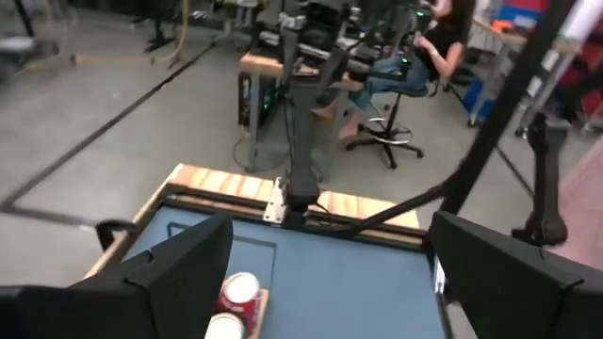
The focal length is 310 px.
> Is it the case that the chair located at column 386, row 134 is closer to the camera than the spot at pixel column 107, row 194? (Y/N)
N.
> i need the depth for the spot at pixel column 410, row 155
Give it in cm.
Roughly 264.9 cm.
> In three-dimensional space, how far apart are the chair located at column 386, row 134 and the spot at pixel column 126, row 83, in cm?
They're about 252.8 cm apart.
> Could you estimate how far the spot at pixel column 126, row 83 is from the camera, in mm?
Maybe 2931 mm.
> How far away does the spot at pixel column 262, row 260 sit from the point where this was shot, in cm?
Around 73.7 cm.
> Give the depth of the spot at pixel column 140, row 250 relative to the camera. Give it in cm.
68.9 cm from the camera.
